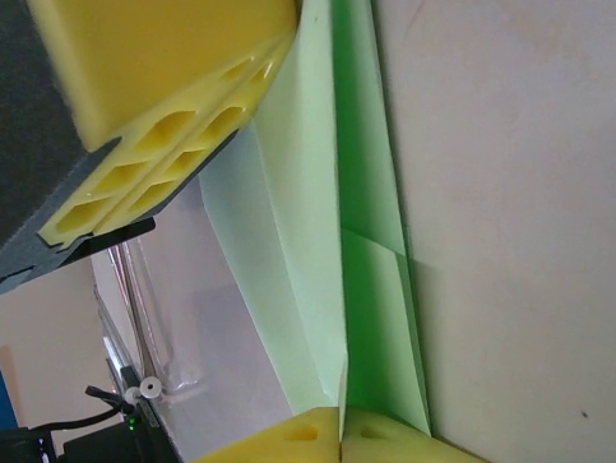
<question>Tell me the distance from the camera to point (158, 276). Tell me briefly.</question>
<answer>Depth: 255 mm.</answer>
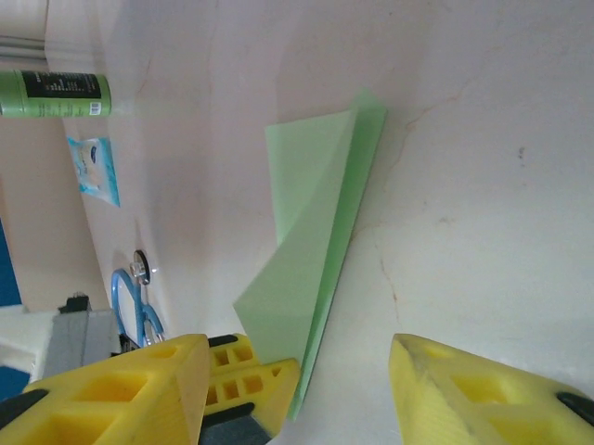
<question>Tell me the distance from the camera to point (546, 133). Tell me briefly.</question>
<answer>Depth: 111 mm.</answer>
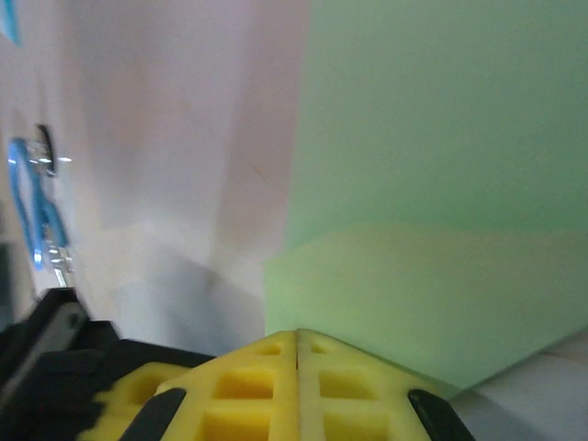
<question>Tell me the distance from the camera to point (40, 174). Tell me briefly.</question>
<answer>Depth: 329 mm.</answer>
